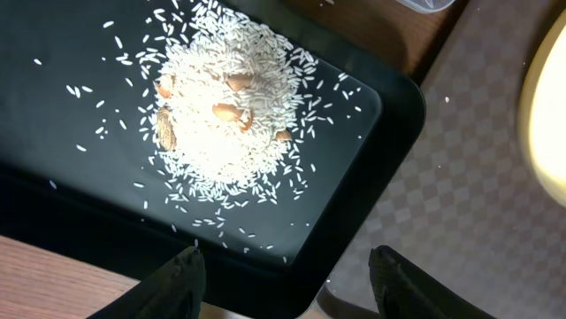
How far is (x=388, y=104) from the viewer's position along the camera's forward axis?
0.648 feet

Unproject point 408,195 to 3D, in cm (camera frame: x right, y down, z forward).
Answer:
(9.7, 2.8, 22.6)

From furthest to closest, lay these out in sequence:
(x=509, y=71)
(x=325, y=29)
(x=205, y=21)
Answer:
(x=509, y=71)
(x=205, y=21)
(x=325, y=29)

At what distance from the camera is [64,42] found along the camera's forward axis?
0.173 meters

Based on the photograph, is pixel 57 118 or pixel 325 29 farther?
pixel 57 118

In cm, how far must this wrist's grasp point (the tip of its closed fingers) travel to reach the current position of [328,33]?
12.1

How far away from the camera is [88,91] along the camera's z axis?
182 millimetres

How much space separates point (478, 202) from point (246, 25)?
22.5 centimetres

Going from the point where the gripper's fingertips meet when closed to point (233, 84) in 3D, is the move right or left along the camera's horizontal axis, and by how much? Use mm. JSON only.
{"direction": "left", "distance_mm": 31}

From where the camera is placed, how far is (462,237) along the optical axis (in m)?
0.242

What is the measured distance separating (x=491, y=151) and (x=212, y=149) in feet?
0.691

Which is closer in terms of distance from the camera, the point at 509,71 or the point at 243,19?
the point at 243,19

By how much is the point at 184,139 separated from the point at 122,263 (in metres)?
0.089

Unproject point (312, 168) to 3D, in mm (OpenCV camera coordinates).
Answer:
(20, 6, 211)

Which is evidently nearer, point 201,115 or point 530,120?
point 201,115

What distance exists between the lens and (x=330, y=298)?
247mm

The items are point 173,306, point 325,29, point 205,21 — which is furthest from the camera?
point 205,21

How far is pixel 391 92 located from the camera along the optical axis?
18.7 centimetres

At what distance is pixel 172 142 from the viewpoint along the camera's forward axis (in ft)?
0.628

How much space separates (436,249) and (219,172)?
0.629 ft

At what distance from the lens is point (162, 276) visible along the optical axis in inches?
2.77

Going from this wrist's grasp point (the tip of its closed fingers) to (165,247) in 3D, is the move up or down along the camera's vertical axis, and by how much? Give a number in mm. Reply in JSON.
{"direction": "down", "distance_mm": 31}

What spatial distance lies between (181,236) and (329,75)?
0.160 m

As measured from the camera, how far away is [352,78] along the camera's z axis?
0.638 ft

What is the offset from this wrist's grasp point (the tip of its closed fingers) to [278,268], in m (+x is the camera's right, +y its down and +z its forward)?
(-0.005, 0.055, 0.139)

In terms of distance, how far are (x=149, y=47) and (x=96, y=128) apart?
0.214 feet

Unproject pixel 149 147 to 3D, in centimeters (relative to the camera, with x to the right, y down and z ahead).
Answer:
(-9.2, -0.9, 19.5)
